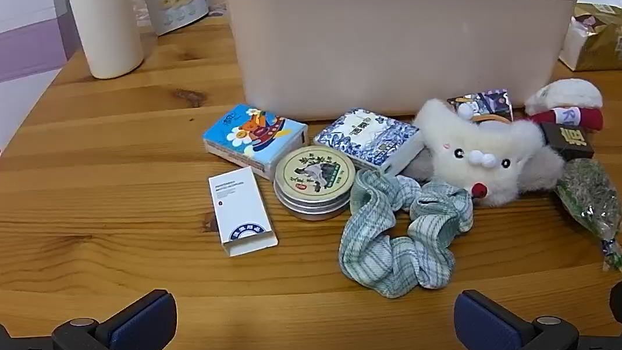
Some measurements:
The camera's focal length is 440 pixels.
Operator: Suppose the white plush toy and a cup placed at the exact middle of the image trade positions. Which way does the cup travel, left or right?
Robot: Right
Operator: Which half of the photo, right or left, would you crop off to keep the white plush toy?
Robot: Left
Operator: If the arm's fingers were set just wide enough for the beige bin at pixel (398, 42), would they be too narrow for the blue-white patterned box at pixel (372, 138)?
Robot: No
